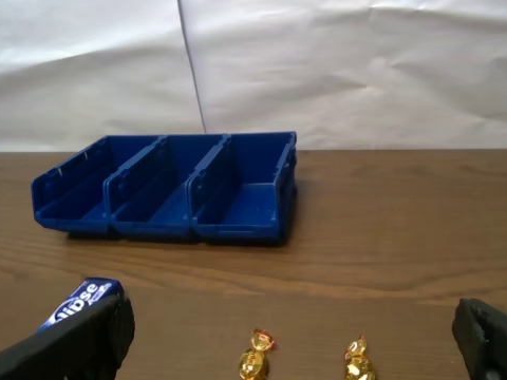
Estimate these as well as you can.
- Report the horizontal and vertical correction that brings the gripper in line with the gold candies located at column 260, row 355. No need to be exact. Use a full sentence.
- In the wrist camera view, aligning the jaws with the gold candies located at column 260, row 355 takes a move of 30 millimetres left and 160 millimetres down.
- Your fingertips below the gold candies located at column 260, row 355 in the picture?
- No.
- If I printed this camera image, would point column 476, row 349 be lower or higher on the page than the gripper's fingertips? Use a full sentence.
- In the camera image, point column 476, row 349 appears lower than the gripper's fingertips.
